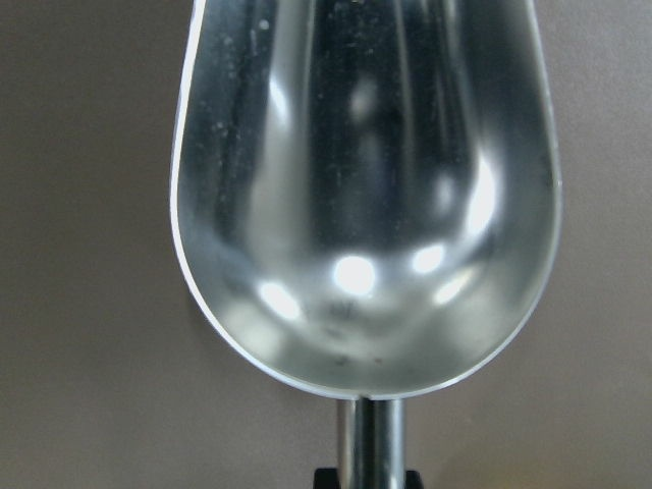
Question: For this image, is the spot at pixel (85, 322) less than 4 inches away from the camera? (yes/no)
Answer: no

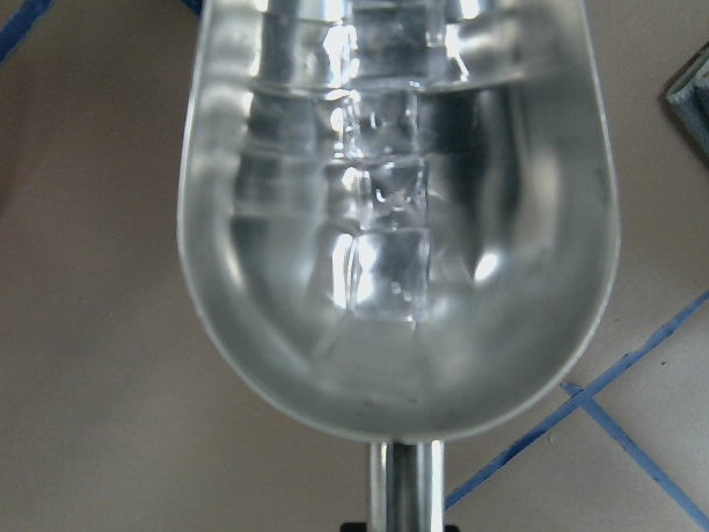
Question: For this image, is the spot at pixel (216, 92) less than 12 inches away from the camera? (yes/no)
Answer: yes

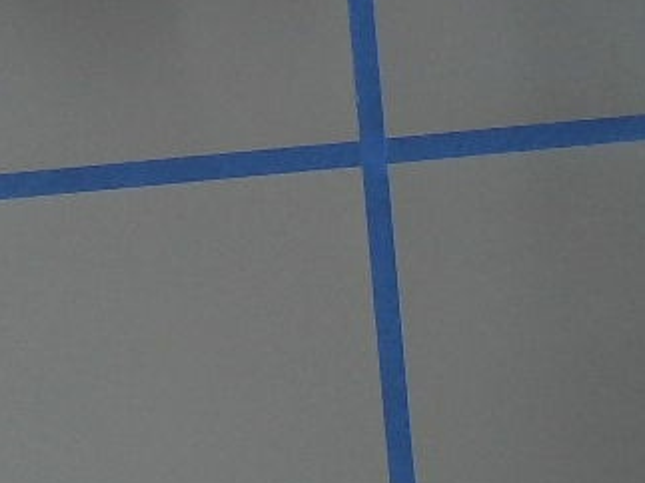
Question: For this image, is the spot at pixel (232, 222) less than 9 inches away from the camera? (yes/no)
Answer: no

